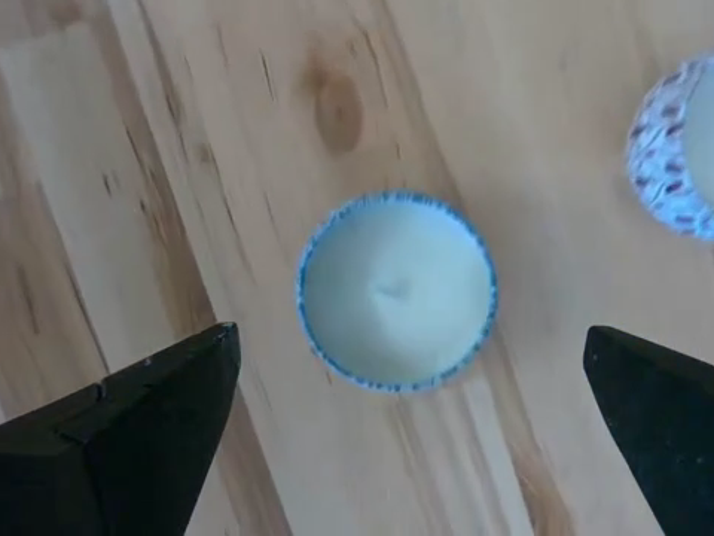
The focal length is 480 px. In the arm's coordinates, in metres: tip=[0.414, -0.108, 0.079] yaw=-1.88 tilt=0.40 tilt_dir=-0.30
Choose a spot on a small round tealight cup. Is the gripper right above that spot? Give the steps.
Small round tealight cup: at (394, 283)
Where the gripper would land: (404, 340)
Offset right in the picture ≈ -0.003 m
Offset up in the picture ≈ 0.018 m
Picture right, in the arm's axes = (cos(yaw), sin(yaw)) = (cos(-1.88), sin(-1.88)) = (-0.304, -0.953)
Picture up, in the arm's axes = (-sin(yaw), cos(yaw)) = (0.953, -0.304)
Move = offset right · picture right + offset up · picture up = -0.003 · (-0.304, -0.953) + 0.018 · (0.953, -0.304) = (0.018, -0.003) m
Target = tip + move = (0.414, -0.108) + (0.018, -0.003) = (0.432, -0.111) m
Distance to move = √(0.018² + (-0.003)²) = 0.018 m
Lined up (within 0.02 m)? 0.018 < 0.02, so yes
